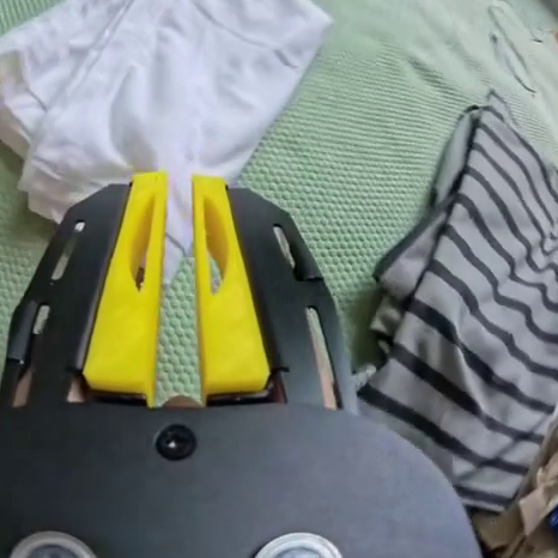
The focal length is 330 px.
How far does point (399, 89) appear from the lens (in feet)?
1.040

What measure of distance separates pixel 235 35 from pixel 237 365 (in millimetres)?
279

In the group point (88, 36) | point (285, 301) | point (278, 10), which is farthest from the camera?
point (278, 10)

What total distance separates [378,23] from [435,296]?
31.7 cm

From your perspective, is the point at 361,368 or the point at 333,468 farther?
the point at 361,368

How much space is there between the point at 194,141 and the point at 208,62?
0.258 ft

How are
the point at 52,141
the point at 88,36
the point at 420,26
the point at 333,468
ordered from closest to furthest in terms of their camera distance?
the point at 333,468
the point at 52,141
the point at 88,36
the point at 420,26

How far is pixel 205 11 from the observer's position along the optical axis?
0.220 meters

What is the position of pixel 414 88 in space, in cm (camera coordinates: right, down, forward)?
(16.4, -19.8, 32.6)

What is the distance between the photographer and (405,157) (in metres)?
0.309

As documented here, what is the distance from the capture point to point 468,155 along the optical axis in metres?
0.291

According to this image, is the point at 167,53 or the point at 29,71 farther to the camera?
the point at 167,53

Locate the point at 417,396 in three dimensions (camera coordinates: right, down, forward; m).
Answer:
(0.110, 0.095, 0.256)

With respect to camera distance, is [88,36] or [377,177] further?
[377,177]

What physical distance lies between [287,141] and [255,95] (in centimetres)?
4.8

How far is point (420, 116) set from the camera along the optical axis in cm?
32.4

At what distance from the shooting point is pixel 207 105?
0.232 meters

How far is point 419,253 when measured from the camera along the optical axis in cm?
26.2

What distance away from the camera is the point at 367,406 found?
236 mm

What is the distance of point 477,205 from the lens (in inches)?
10.86

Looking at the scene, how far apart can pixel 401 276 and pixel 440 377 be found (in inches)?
3.40

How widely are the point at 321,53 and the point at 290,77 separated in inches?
2.47

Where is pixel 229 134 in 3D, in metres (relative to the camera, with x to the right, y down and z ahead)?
(-0.036, -0.111, 0.240)
